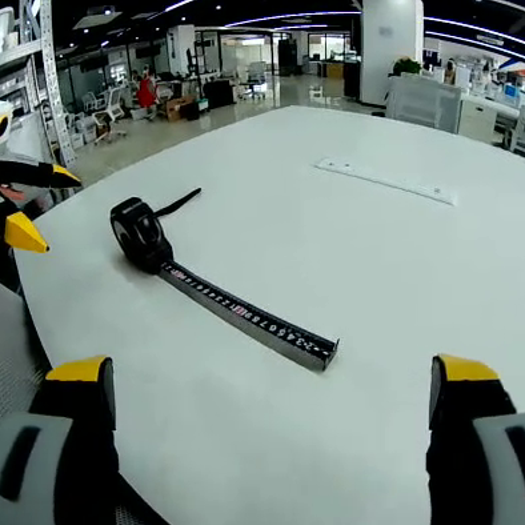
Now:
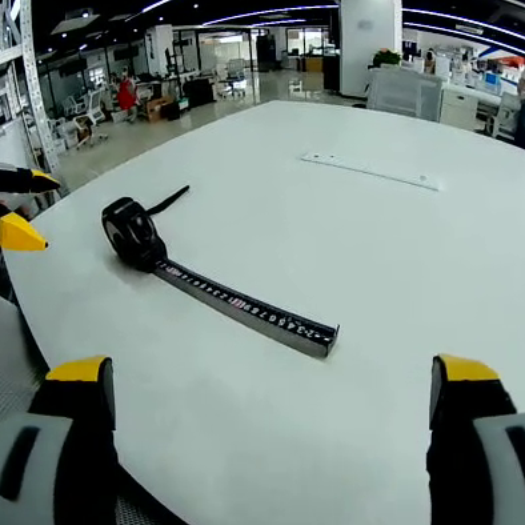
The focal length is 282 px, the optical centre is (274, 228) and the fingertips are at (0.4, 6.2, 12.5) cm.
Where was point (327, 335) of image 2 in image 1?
[326, 349]
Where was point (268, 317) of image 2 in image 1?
[268, 327]
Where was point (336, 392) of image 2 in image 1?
[335, 403]
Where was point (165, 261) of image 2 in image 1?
[171, 264]
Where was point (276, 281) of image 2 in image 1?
[281, 288]
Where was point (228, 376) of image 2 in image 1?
[224, 383]
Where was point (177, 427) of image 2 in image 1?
[176, 426]
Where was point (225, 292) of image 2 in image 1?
[228, 298]
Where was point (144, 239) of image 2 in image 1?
[150, 240]
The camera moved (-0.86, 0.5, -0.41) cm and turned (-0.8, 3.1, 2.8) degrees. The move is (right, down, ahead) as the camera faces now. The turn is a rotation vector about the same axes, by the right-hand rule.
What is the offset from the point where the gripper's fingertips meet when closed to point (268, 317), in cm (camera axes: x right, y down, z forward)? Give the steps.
Match in image 1: (268, 327)
Lens distortion: small
Corrected for the turn = (268, 327) rotated by (0.8, -3.1, -2.8) degrees = (258, 323)
Disparity in x = 258 - 268 = -10 px
Pixels from centre = 258 - 274 = -16 px
Depth = (focal length · move right - pixels from centre · move ahead) / disparity = (282 · (-0.86) - (-16) · (-0.41)) / (-10) = (-242.52 - 6.56) / (-10) = -249.08 / (-10) = 24.9 cm
Right of the camera ≈ -0.6 cm
Down from the camera ≈ 8.2 cm
From the fingertips = (right, down, depth) - fingertips = (-0.6, 8.2, 24.9) - (0.4, 6.2, 12.5) = (-1.0, 2.0, 12.4) cm
Between the fingers? no
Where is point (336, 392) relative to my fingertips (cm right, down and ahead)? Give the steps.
Match in image 1: (335, 403)
Lens distortion: too large to triangulate
Depth ≈ 20.4 cm
Right of the camera ≈ 5.2 cm
Down from the camera ≈ 13.8 cm
From the fingertips = (right, down, depth) - fingertips = (5.2, 13.8, 20.4) - (0.4, 6.2, 12.5) = (4.8, 7.6, 7.9) cm
Between the fingers? no
